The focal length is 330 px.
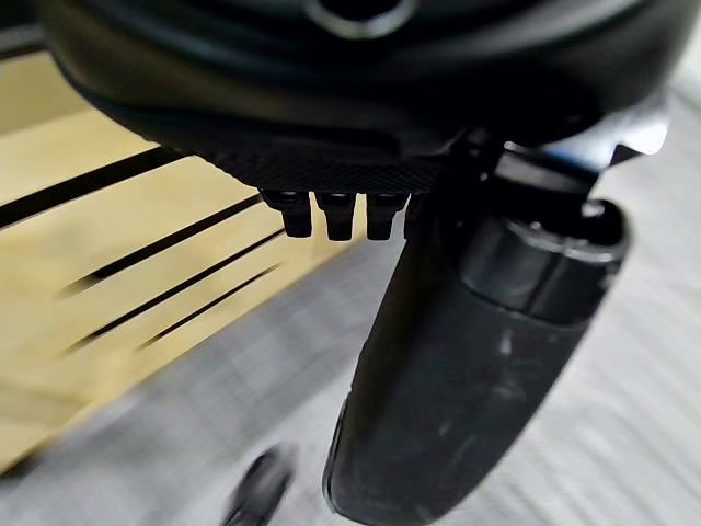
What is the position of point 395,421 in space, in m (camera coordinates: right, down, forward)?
(0.006, 0.029, 0.066)

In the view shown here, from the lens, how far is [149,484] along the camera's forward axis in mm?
491

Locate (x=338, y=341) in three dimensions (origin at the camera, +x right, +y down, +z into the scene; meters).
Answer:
(-0.051, 0.123, 0.641)

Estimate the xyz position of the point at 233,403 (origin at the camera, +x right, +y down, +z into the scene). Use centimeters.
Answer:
(-22.1, 21.1, 55.8)

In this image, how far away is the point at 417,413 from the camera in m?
0.06

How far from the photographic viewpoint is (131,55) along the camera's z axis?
0.05m

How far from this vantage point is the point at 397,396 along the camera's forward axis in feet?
0.21

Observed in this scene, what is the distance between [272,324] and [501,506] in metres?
0.52

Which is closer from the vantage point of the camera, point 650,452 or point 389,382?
point 389,382

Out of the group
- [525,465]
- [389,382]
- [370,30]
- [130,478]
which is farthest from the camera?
[525,465]

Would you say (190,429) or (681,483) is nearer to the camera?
(190,429)

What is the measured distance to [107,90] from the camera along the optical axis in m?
0.05

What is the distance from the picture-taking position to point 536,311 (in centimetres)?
4.8

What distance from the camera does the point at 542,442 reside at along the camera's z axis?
652mm

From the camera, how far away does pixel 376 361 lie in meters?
0.07

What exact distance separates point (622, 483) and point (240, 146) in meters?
0.91

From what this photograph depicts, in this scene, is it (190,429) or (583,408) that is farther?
(583,408)

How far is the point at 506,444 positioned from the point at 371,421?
2.7 centimetres

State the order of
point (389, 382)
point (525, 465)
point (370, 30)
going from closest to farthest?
point (370, 30) → point (389, 382) → point (525, 465)

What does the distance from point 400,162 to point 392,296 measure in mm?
27

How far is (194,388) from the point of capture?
21.78 inches

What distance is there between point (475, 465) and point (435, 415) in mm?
16
